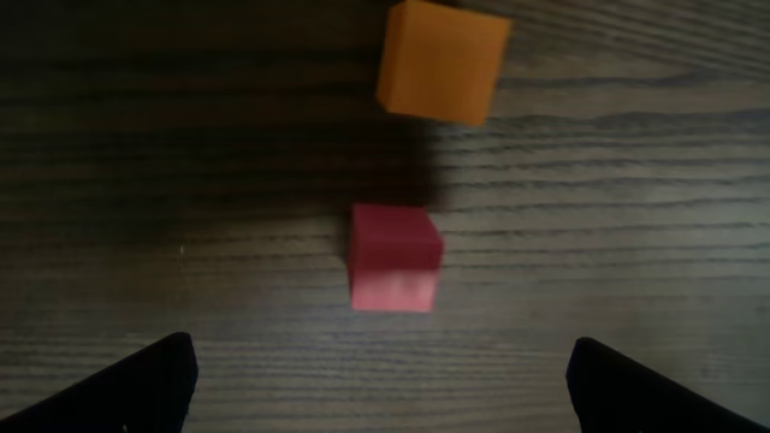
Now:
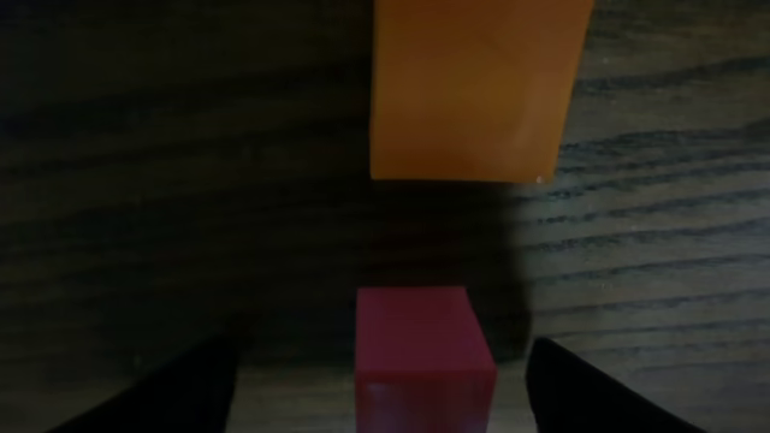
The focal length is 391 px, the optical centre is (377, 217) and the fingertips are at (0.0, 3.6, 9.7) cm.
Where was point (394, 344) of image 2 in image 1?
[381, 228]
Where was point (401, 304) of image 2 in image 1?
[383, 212]
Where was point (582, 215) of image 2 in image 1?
[503, 165]
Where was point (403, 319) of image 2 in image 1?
[385, 218]
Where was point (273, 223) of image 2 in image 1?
[302, 149]
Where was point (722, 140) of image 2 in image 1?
[583, 125]
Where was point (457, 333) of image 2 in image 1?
[419, 227]
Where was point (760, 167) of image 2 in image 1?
[603, 145]
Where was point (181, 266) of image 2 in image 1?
[233, 176]
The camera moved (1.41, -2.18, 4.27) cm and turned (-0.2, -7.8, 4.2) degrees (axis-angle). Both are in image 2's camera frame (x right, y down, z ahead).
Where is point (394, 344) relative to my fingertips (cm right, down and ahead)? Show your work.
Match in image 1: (381, 228)
Lens distortion: small
Corrected for the turn = (381, 228) rotated by (0.2, 7.8, -4.2) degrees = (435, 224)
Parallax in y = 224 - 344 = -120 px
Pixels from centre = 224 - 217 = 7 px
Depth = (focal length × move down - pixels from centre × move ahead) / parallax = (391 × (-2.18) - 7 × 4.27) / (-120) = (-852.38 - 29.89) / (-120) = -882.27 / (-120) = 7.4 cm
Right of the camera = (x - centre x) × depth / focal length = (394 - 377) × 7.4 / 391 = 0.3 cm
Down from the camera = (y - centre y) × depth / focal length = (344 - 217) × 7.4 / 391 = 2.4 cm
Offset = (right, down, depth) - fingertips = (0.3, 2.4, 7.4) - (0.0, 3.6, 9.7) = (0.3, -1.2, -2.3) cm
Between the fingers? no
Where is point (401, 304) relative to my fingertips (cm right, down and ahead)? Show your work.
Match in image 1: (383, 212)
Lens distortion: small
Corrected for the turn = (383, 212) rotated by (0.2, 7.8, -4.2) degrees = (436, 208)
Parallax in y = 208 - 304 = -96 px
Pixels from centre = 208 - 217 = -9 px
Depth = (focal length × move down - pixels from centre × move ahead) / parallax = (391 × (-2.18) - (-9) × 4.27) / (-96) = (-852.38 - (-38.43)) / (-96) = -813.95 / (-96) = 8.5 cm
Right of the camera = (x - centre x) × depth / focal length = (401 - 377) × 8.5 / 391 = 0.5 cm
Down from the camera = (y - centre y) × depth / focal length = (304 - 217) × 8.5 / 391 = 1.9 cm
Offset = (right, down, depth) - fingertips = (0.5, 1.9, 8.5) - (0.0, 3.6, 9.7) = (0.5, -1.7, -1.2) cm
Between the fingers? no
